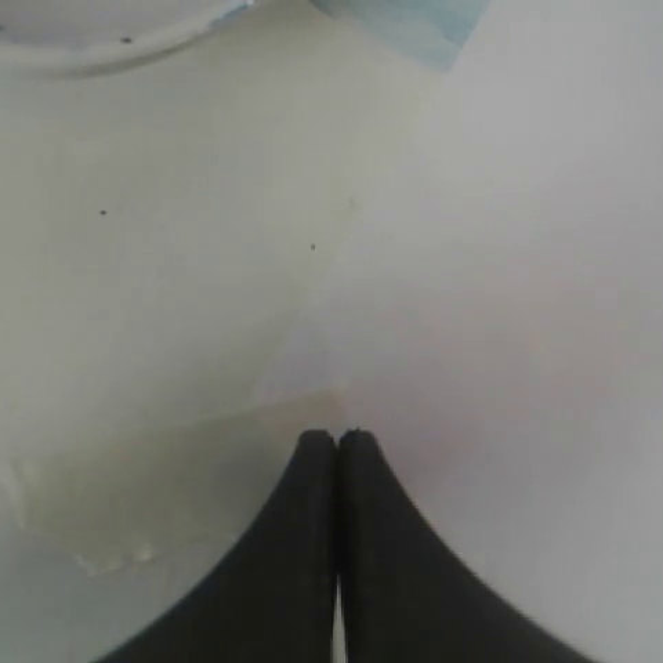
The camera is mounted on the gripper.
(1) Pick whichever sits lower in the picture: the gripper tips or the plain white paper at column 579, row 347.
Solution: the gripper tips
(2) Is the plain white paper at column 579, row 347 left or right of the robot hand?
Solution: right
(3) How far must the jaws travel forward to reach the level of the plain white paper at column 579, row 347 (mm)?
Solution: 29 millimetres
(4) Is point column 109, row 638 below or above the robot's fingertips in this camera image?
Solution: below
